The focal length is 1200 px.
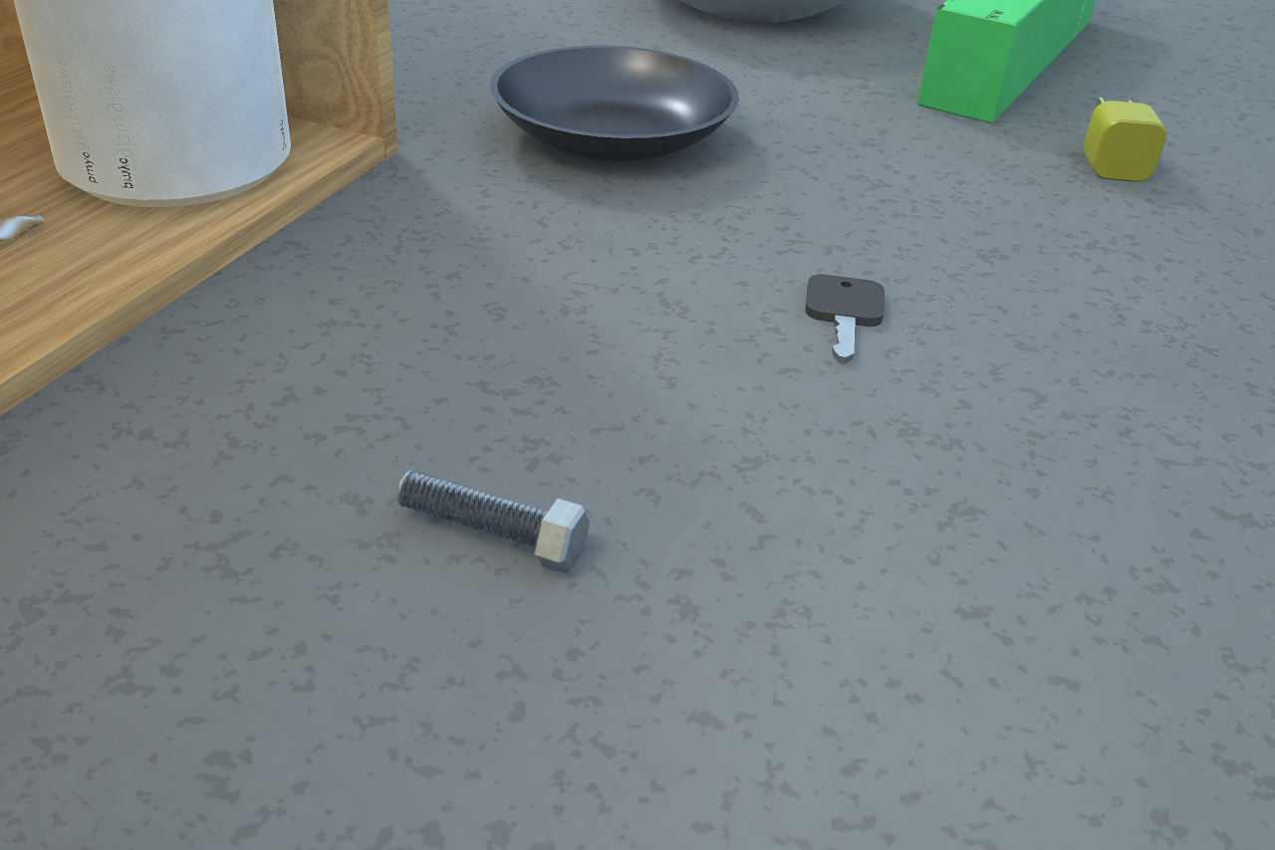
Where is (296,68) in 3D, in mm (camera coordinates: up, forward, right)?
(144, 485, -138)

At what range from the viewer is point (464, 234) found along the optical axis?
44.4 cm

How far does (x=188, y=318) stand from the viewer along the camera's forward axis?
1.271 feet

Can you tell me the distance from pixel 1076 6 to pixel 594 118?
29.1 cm

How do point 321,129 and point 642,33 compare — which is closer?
point 321,129

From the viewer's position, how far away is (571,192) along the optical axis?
0.48 metres

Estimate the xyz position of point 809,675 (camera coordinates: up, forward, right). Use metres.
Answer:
(-0.058, 0.279, 0.040)

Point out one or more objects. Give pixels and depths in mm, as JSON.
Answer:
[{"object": "bowl", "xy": [614, 100], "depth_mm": 546}, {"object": "bolt", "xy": [502, 518], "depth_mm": 301}]

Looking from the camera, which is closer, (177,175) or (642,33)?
(177,175)

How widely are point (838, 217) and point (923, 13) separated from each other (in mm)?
281

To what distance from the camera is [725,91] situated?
0.52 metres

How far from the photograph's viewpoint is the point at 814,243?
17.85 inches

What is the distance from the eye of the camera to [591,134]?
0.47 metres

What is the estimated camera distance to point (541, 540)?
29.5 cm

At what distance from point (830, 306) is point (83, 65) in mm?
259

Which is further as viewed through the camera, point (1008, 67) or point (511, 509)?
point (1008, 67)

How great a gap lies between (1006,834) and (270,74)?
0.35m

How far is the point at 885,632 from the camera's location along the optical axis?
0.29m
